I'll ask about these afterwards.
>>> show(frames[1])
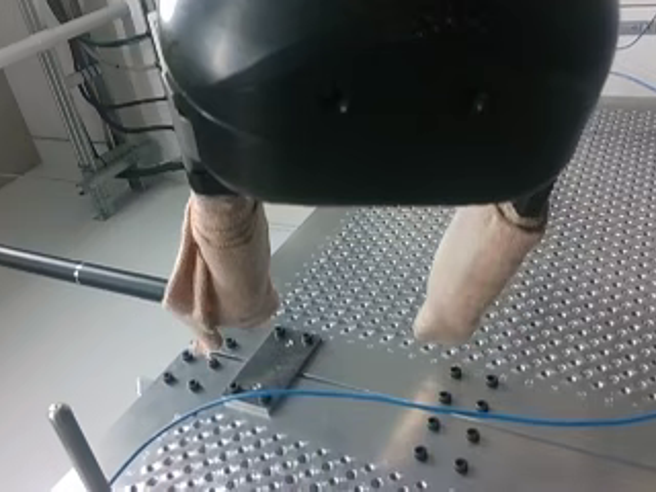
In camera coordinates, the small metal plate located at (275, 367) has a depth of 0.6m.
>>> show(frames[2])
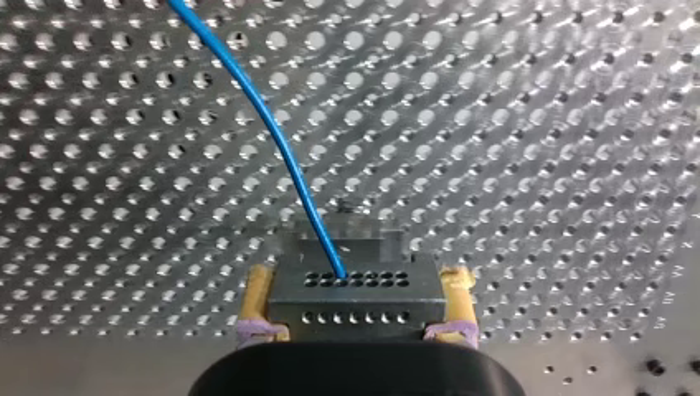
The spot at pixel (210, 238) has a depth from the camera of 0.3m.
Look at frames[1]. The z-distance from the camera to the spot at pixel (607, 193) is 0.8m.
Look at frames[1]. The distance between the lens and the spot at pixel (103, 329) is 1.9m.
